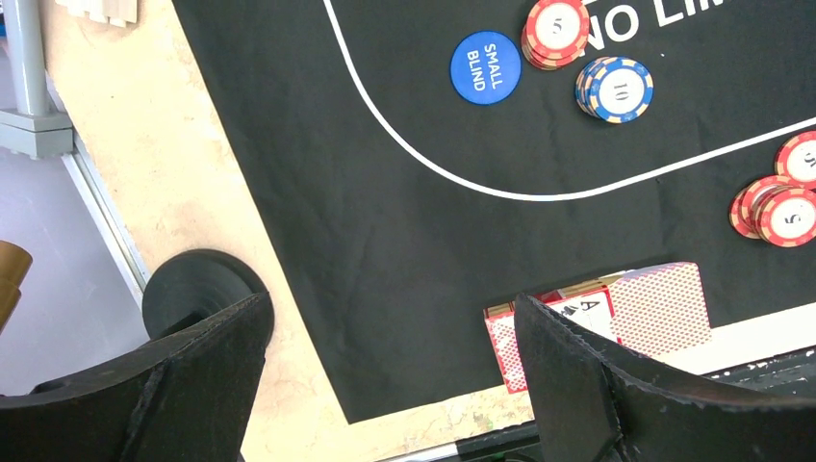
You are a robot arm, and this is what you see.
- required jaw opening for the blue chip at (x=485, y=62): 4.8 cm
